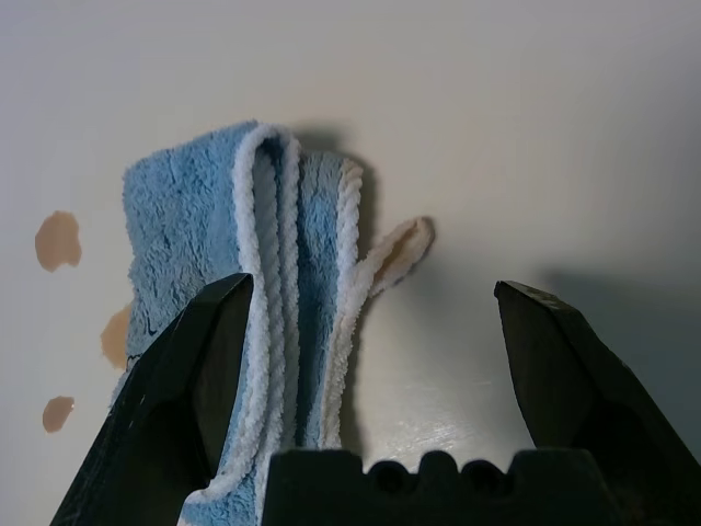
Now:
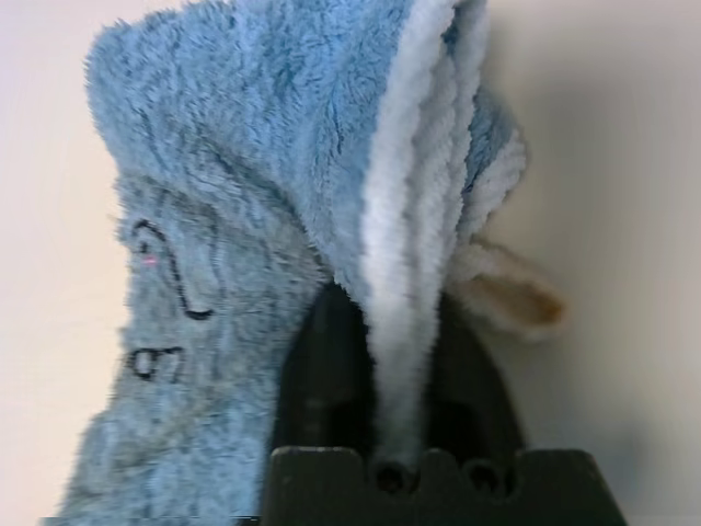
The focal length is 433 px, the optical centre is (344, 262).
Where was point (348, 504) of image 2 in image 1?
on the gripper
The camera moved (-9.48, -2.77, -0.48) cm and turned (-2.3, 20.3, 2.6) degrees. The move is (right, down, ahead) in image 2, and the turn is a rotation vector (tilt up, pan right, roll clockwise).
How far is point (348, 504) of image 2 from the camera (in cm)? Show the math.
Same point in image 1: it moves with the camera, so can't triangulate
Depth by eye ≈ 5.8 cm
